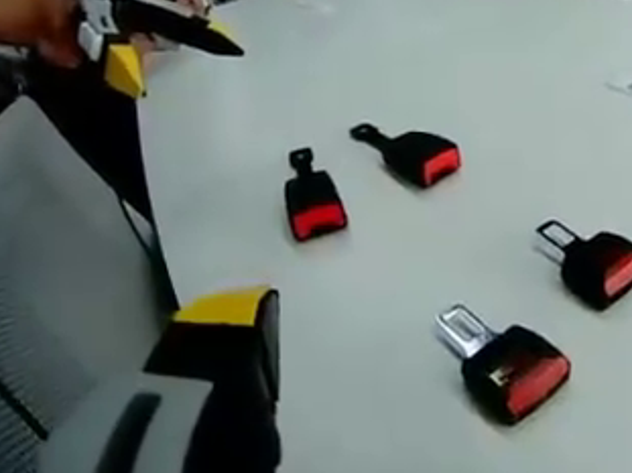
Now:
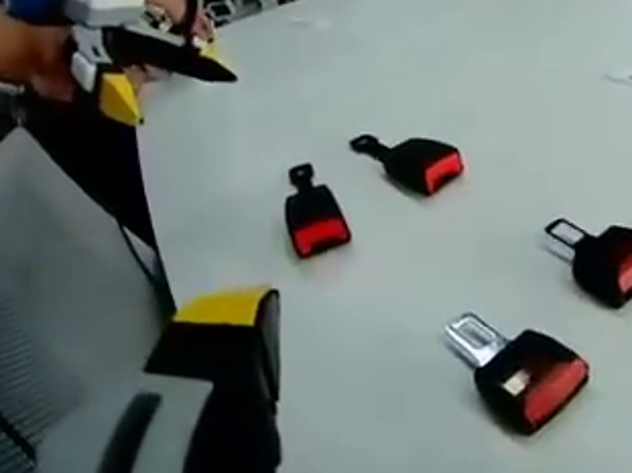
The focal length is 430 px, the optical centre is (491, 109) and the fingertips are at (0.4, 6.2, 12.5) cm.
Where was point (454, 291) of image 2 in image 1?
[445, 283]
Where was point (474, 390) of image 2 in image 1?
[460, 381]
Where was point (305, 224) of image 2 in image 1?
[304, 208]
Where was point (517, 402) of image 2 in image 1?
[501, 394]
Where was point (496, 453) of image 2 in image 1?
[480, 444]
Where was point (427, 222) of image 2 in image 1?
[423, 214]
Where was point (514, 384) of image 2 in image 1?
[499, 377]
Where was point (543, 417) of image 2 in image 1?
[525, 409]
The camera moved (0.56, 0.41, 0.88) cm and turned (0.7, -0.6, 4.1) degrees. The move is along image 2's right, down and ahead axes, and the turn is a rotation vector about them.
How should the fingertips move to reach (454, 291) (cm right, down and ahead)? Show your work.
In image 1: (445, 283)
Lens distortion: small
With the camera's turn undone = (445, 283) rotated by (-0.7, 0.6, -4.1) degrees = (462, 292)
Shift in x = 462 - 454 = 8 px, too small to triangulate
Estimated depth ~ 28.1 cm
Right of the camera ~ -2.6 cm
Down from the camera ~ 12.7 cm
Offset = (right, down, depth) - fingertips = (-2.6, 12.7, 28.1) - (0.4, 6.2, 12.5) = (-3.0, 6.5, 15.6) cm
Would closing now pinch that exact spot? no
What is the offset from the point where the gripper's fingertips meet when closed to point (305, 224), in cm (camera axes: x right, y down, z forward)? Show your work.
In image 1: (304, 208)
Lens distortion: too large to triangulate
Estimated depth ~ 31.6 cm
Right of the camera ~ -15.0 cm
Down from the camera ~ 9.3 cm
Offset = (right, down, depth) - fingertips = (-15.0, 9.3, 31.6) - (0.4, 6.2, 12.5) = (-15.4, 3.1, 19.1) cm
Would closing now pinch that exact spot? no
